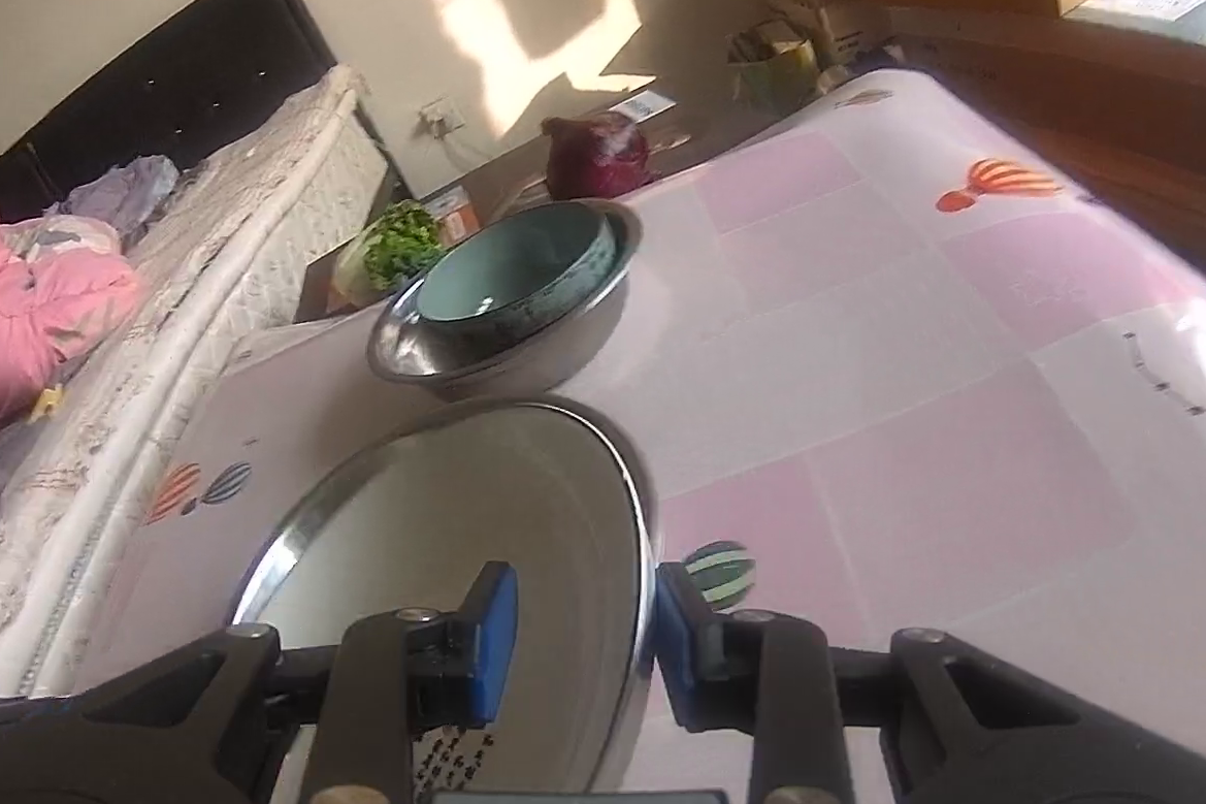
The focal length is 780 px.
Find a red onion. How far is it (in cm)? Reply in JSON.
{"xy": [601, 154], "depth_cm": 64.2}
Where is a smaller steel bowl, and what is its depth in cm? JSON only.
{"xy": [412, 349], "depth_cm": 44.1}
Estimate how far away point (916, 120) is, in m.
0.49
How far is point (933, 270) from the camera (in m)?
0.35
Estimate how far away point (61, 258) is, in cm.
92.2
